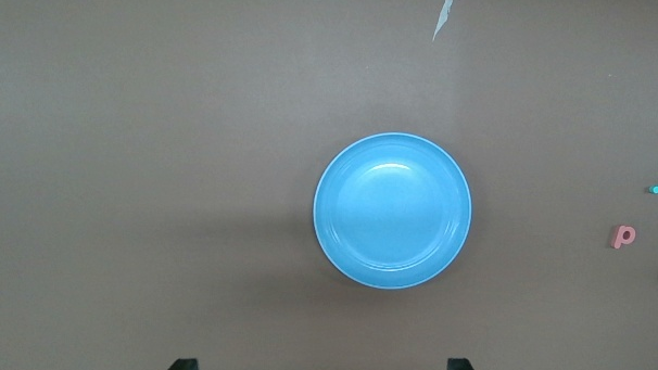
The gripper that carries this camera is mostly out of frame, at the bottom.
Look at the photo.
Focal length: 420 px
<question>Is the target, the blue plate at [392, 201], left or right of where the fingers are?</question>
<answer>Right</answer>
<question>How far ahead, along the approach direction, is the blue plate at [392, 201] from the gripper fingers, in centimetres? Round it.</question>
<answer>38 cm</answer>
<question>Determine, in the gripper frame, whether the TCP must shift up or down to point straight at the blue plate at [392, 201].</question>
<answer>Up</answer>
